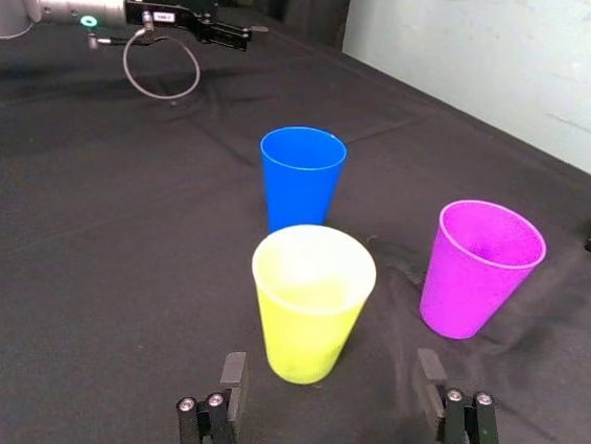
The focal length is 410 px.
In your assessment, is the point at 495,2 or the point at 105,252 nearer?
the point at 105,252

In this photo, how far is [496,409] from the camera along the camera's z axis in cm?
24.5

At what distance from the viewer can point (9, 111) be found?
1.575 feet

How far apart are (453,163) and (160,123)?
0.346 m

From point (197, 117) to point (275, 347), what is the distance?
359 millimetres

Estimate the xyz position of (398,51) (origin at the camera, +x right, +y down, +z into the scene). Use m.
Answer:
(0.244, -0.404, 0.978)

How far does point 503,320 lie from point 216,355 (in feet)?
0.689

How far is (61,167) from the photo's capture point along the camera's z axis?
40.3 centimetres

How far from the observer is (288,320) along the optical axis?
7.79 inches

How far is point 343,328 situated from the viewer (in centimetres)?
20.8

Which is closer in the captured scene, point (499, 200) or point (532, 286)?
point (532, 286)

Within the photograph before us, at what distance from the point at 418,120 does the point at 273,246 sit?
402 millimetres

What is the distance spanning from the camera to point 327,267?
0.245 m

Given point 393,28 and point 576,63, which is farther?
point 393,28

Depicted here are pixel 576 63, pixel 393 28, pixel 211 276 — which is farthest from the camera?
pixel 393 28

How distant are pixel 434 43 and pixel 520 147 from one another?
47.4 cm

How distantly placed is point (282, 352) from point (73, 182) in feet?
0.914

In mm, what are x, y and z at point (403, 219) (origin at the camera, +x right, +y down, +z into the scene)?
(101, -2, 384)

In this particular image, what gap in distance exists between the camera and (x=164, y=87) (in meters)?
0.565

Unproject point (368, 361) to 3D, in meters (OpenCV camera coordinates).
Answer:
(0.047, 0.092, 0.265)

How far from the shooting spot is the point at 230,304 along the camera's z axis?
29.2cm

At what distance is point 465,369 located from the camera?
265mm

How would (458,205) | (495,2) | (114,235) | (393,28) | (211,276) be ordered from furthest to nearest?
(393,28) > (495,2) > (114,235) > (211,276) > (458,205)
